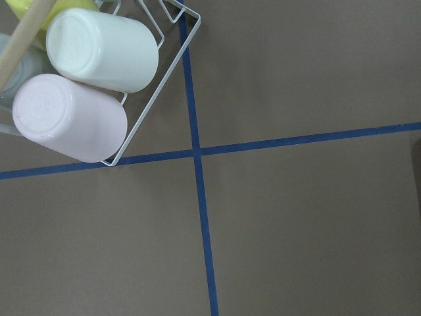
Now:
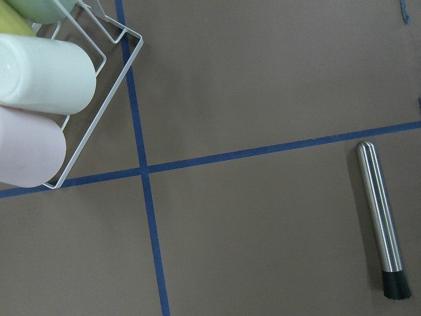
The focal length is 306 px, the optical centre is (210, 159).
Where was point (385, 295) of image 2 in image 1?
out of view
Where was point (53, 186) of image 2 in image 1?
[109, 164]
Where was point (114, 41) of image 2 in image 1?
[173, 20]
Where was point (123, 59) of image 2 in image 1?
[181, 39]
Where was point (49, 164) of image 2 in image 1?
[112, 141]
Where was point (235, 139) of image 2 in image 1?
[291, 124]
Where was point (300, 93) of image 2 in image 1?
[363, 79]
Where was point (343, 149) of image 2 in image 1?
[407, 140]
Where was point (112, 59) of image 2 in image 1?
[169, 39]
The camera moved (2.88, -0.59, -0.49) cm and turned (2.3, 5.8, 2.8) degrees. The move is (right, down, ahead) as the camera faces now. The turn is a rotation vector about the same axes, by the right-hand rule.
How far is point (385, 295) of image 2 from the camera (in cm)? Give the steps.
Match in image 1: out of view, so can't triangulate
Estimated depth ≈ 40.4 cm
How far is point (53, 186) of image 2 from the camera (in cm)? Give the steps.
Match in image 1: (109, 164)
Lens distortion: small
Corrected for the turn = (109, 164) rotated by (-2.3, -5.8, -2.8) degrees = (74, 183)
Parallax in x = 74 - 53 = 21 px
Pixels from centre = 74 - 210 = -136 px
Depth = (focal length × move right - pixels from centre × move ahead) / parallax = (306 × 2.88 - (-136) × (-0.49)) / 21 = (881.28 - 66.64) / 21 = 814.64 / 21 = 38.8 cm
